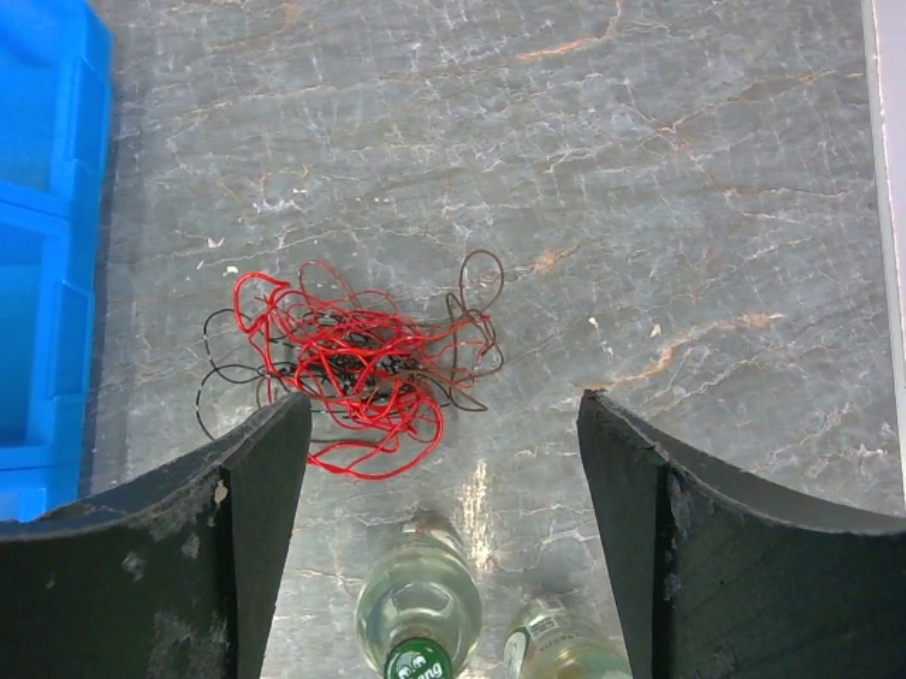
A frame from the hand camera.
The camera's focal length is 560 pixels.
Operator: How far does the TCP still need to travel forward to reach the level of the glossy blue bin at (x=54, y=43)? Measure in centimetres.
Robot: Roughly 33.1 cm.
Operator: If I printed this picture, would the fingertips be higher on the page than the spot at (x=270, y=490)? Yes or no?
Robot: Yes.
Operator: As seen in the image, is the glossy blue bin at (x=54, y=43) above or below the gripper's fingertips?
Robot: Above.
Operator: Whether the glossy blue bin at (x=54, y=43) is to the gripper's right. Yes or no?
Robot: No.
